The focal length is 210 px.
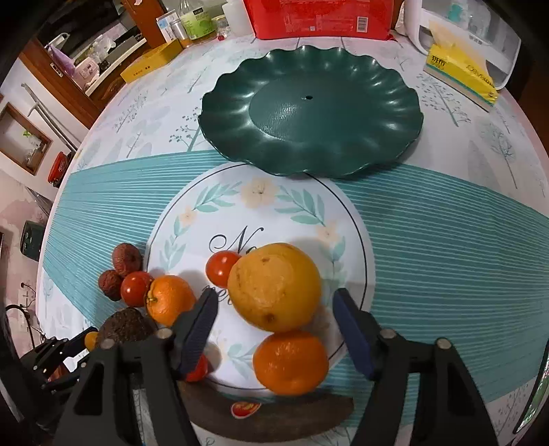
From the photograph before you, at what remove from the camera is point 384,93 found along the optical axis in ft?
0.562

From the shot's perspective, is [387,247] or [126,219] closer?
[387,247]

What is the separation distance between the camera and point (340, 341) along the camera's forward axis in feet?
0.420

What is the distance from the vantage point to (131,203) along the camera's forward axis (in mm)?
203

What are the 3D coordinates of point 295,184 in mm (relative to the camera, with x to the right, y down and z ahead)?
(17, -42, 169)

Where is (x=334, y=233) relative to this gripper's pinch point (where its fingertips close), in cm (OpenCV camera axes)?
(4.3, -3.8, 2.2)

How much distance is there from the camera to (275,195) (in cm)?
16.9

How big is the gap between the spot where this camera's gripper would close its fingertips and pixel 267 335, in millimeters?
36

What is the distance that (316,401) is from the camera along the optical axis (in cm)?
10.3

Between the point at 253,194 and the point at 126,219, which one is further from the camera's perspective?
the point at 126,219

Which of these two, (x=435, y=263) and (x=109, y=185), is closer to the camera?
(x=435, y=263)

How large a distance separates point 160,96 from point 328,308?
1.359 feet

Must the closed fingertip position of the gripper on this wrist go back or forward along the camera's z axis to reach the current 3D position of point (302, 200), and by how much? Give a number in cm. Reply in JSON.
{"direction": "forward", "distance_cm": 3.4}

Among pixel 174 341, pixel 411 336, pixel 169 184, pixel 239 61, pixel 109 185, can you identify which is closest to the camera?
pixel 174 341

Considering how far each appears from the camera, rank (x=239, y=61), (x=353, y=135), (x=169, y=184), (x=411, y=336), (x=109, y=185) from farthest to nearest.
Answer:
(x=239, y=61), (x=109, y=185), (x=169, y=184), (x=353, y=135), (x=411, y=336)

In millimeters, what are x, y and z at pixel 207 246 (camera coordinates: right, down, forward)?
(-56, 9, 167)

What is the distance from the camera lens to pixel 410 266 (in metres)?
0.133

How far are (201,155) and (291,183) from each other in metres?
0.104

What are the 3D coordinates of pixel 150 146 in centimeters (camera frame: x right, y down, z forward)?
(-17.0, -12.2, 22.8)

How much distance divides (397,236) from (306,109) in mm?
150

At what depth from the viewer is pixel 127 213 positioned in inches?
7.86

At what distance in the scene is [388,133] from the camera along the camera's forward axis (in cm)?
15.4

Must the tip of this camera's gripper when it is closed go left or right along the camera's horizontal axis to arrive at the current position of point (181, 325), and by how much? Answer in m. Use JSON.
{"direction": "left", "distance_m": 0.040}

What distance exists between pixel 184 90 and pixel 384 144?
0.314 meters

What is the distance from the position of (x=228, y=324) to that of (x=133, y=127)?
1.131 feet

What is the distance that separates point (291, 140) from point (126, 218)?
201 mm

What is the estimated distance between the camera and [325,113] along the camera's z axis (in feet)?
0.590
